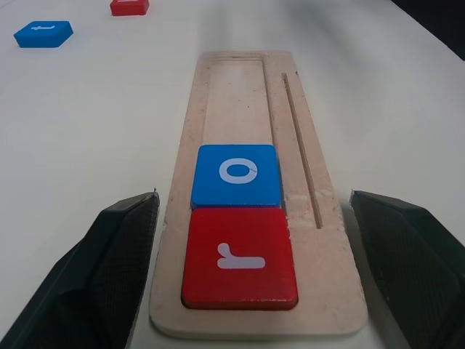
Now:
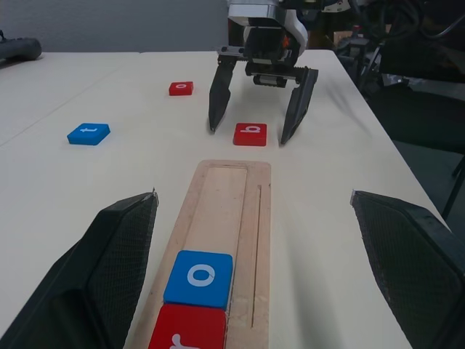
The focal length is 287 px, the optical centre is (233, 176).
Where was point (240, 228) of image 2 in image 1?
[272, 120]
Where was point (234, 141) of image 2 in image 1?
hidden
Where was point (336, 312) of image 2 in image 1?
hidden
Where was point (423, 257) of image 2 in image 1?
on the gripper
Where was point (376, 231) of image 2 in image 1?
on the gripper
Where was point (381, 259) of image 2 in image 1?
on the gripper
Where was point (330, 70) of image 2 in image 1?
out of view
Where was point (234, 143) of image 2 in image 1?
hidden
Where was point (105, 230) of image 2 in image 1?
on the gripper
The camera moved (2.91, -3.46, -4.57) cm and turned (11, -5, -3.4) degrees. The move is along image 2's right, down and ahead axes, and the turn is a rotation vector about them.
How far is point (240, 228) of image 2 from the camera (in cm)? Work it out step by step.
Match in image 1: (272, 120)
Lens distortion: small
Corrected for the turn = (272, 120) rotated by (-11, 5, 3.4) degrees = (299, 178)
Shift in x = 299 - 240 = 59 px
Pixels from centre = 299 - 233 = 66 px
Depth = (focal length * move right - pixels from centre * move ahead) / shift = (287 * 2.91 - 66 * (-4.57)) / 59 = (835.17 - (-301.62)) / 59 = 1136.79 / 59 = 19.3 cm
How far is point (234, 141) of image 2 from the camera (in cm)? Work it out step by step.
Match in image 1: hidden, so can't triangulate
Depth by eye ~ 30.3 cm
